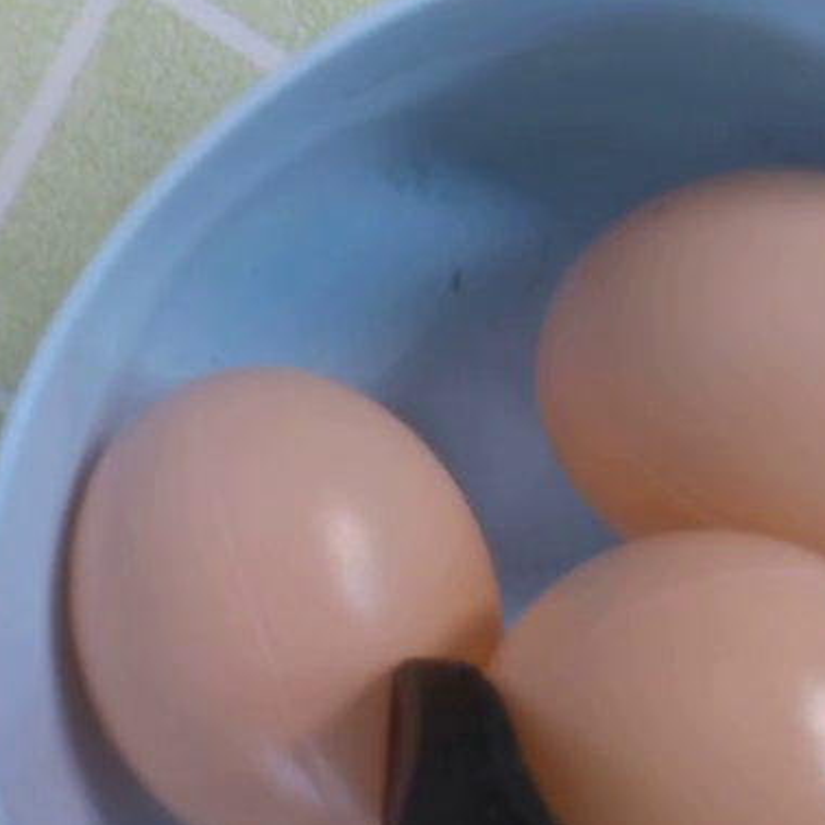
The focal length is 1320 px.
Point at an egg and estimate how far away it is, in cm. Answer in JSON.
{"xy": [282, 601], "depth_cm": 11.8}
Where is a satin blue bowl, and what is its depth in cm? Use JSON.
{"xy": [51, 496], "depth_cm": 12.3}
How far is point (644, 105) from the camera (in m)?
0.129
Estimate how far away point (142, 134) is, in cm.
14.8
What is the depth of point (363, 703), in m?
0.104
